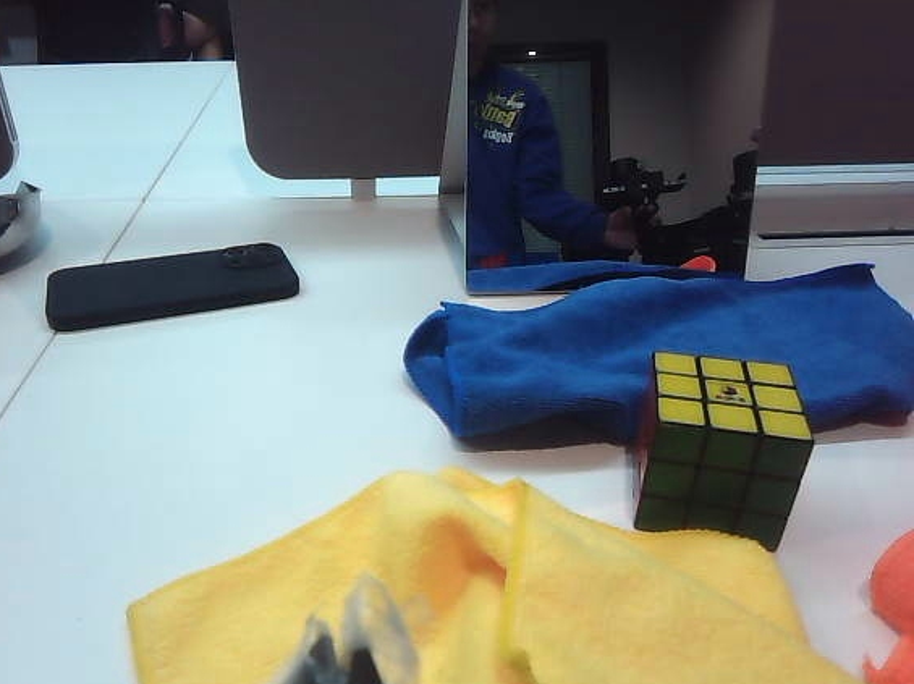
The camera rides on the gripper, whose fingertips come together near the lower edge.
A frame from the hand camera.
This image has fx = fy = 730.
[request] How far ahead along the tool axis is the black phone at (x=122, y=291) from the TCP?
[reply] 384 mm
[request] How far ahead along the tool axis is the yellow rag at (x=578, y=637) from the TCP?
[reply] 85 mm
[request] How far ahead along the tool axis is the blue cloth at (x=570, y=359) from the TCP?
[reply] 296 mm
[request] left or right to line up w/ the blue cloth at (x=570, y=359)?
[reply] right
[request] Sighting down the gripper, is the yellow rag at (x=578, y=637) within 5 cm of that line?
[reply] nope
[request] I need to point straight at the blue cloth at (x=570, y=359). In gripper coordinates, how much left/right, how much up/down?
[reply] 95 mm right, 111 mm down
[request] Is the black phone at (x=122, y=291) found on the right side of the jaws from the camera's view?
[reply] nope
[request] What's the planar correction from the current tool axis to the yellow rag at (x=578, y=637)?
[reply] 57 mm right, 91 mm down
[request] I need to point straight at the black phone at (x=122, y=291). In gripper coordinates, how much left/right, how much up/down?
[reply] 184 mm left, 108 mm down
